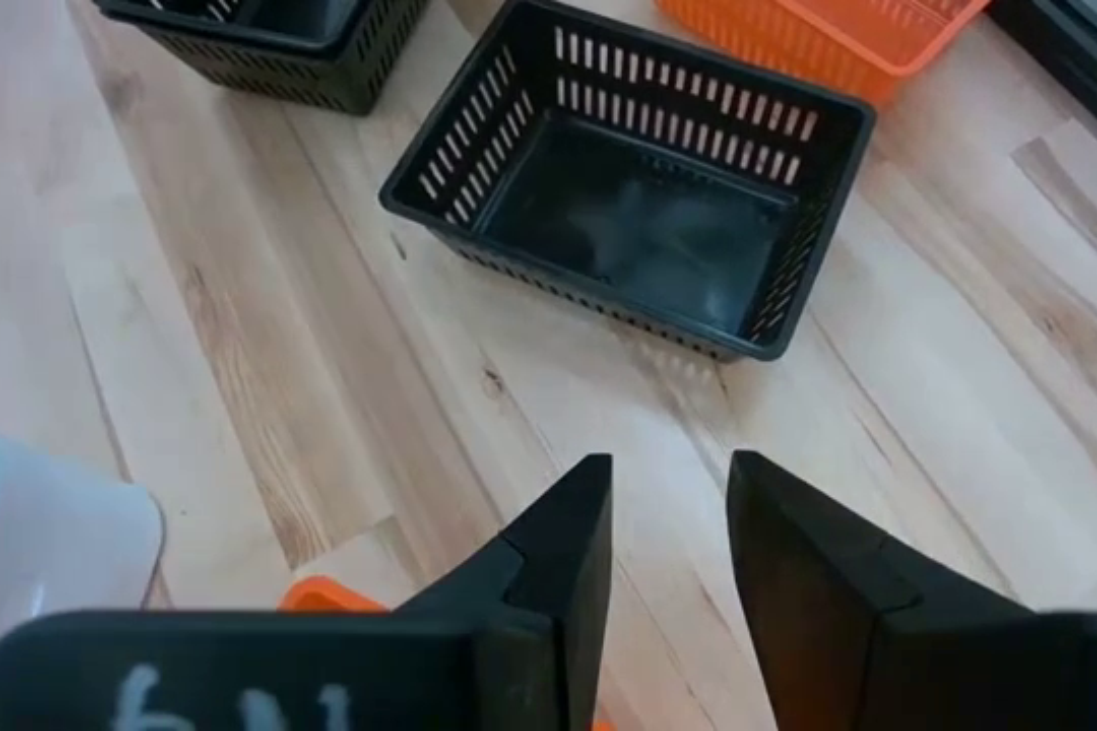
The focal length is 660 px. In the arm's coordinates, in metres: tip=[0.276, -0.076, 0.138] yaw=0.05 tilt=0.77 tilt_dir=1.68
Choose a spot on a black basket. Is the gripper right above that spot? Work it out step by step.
Black basket: pixel (305, 51)
Spot straight below the gripper: (662, 576)
Offset right in the picture ≈ -0.138 m
Offset up in the picture ≈ 0.196 m
Picture right, in the arm's axes = (cos(yaw), sin(yaw)) = (cos(0.05), sin(0.05)) = (0.999, 0.050)
Picture up, in the arm's axes = (-sin(yaw), cos(yaw)) = (-0.050, 0.999)
Move = offset right * picture right + offset up * picture up = -0.138 * (0.999, 0.050) + 0.196 * (-0.050, 0.999) = (-0.148, 0.189) m
Target = tip + move = (0.276, -0.076) + (-0.148, 0.189) = (0.128, 0.113) m
Distance to move = sqrt((-0.148)^2 + 0.189^2) = 0.240 m
Lined up (within 0.02 m)? 0.240 >= 0.02, so no
